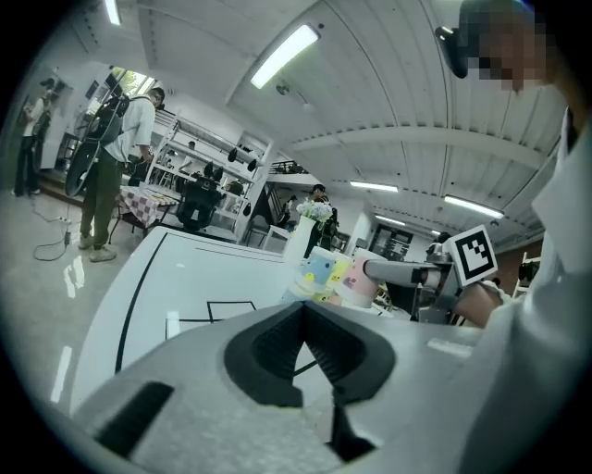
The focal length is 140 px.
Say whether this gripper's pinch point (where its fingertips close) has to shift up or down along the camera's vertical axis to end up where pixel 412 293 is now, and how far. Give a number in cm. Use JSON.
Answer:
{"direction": "down", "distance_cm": 4.6}

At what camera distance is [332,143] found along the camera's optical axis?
2567mm

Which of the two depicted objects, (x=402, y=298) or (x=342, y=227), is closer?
(x=402, y=298)

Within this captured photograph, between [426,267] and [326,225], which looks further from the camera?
[326,225]

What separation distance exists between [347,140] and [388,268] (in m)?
2.821

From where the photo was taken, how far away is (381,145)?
213.9 cm

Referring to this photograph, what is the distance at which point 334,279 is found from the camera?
33.5 cm

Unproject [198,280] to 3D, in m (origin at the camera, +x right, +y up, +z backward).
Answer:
(-0.233, -0.107, -0.266)

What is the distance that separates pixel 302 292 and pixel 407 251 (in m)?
6.458

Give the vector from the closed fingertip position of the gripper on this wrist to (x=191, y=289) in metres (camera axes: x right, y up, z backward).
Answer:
(-0.230, -0.061, -0.120)

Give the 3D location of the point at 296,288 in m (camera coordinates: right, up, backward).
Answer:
(-0.009, -0.111, -0.268)

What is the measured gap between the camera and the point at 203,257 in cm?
36.6

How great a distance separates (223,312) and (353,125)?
2857mm

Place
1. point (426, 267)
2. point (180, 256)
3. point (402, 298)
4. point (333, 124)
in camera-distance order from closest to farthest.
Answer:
point (426, 267)
point (402, 298)
point (180, 256)
point (333, 124)

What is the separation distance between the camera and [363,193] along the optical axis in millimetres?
4657

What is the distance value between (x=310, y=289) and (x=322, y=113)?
280.4 centimetres

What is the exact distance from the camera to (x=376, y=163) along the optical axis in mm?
2760

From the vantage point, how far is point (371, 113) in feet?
5.104

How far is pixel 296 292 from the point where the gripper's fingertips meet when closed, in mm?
164

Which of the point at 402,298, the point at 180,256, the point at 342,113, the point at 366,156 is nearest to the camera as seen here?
the point at 402,298

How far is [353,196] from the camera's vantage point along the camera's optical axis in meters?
5.049

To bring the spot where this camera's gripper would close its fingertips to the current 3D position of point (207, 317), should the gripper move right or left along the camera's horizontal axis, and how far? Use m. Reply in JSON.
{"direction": "left", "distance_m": 0.167}

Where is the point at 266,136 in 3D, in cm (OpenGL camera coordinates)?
(-83.7, 236.1, -296.7)

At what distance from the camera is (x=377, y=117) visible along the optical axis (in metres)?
1.564

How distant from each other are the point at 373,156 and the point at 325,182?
7.486ft

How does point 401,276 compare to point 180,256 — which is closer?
point 401,276

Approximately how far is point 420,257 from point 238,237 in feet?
21.471
